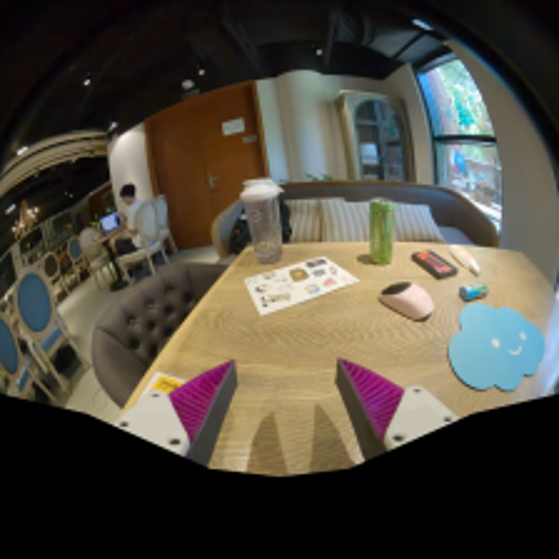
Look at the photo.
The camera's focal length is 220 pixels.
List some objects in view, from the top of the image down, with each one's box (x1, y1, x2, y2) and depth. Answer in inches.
- clear plastic tumbler: [240, 177, 282, 265]; 18.7 in
- blue and white chair: [155, 195, 177, 252]; 101.2 in
- green can: [369, 200, 394, 265]; 16.8 in
- striped cushion: [284, 200, 319, 242]; 55.5 in
- striped cushion: [319, 200, 369, 242]; 47.4 in
- striped cushion: [394, 202, 444, 242]; 43.2 in
- blue and white chair: [117, 202, 170, 284]; 85.3 in
- laptop: [100, 212, 120, 235]; 81.7 in
- white sticker sheet: [245, 257, 359, 314]; 17.6 in
- brown tufted armchair: [92, 265, 227, 407]; 24.2 in
- pink computer mouse: [379, 282, 434, 319]; 12.3 in

